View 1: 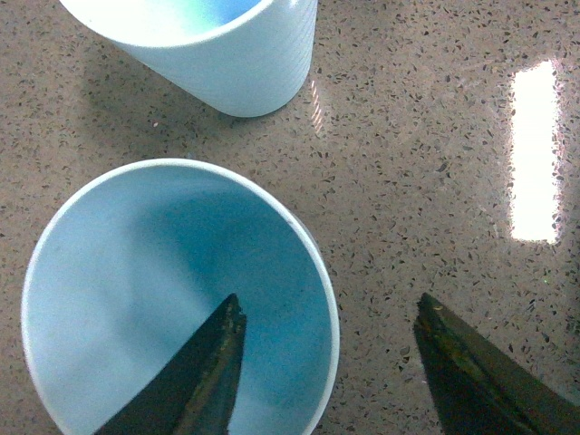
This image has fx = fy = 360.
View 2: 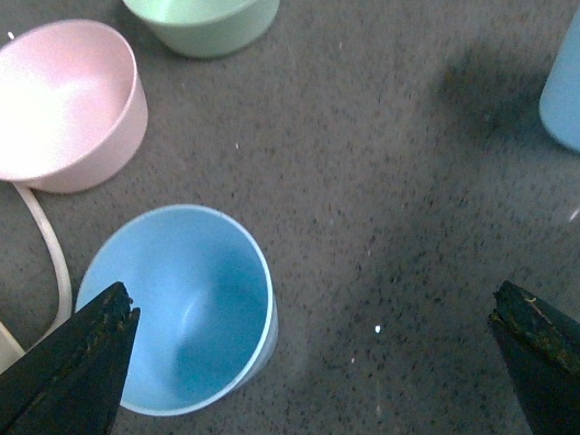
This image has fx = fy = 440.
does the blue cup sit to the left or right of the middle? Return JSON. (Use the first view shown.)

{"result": "left"}

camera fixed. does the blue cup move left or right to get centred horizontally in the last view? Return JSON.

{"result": "right"}

